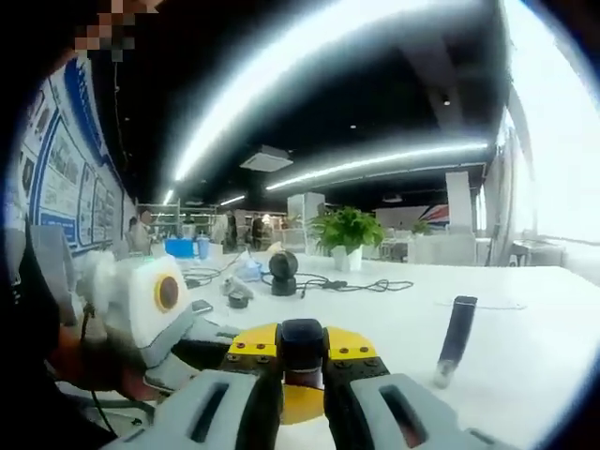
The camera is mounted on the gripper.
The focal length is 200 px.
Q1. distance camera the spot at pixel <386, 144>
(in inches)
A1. I'd say 132.6 inches.

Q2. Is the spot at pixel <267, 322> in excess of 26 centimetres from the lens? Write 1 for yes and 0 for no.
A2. 1

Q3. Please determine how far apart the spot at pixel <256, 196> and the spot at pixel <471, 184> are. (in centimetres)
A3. Just about 606.8 centimetres.

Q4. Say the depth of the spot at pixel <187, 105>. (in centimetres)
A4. The depth is 194.6 centimetres.

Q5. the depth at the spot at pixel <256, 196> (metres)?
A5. I'd estimate 5.393 metres.

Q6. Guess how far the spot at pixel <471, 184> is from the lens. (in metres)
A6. About 3.931 metres from the camera.

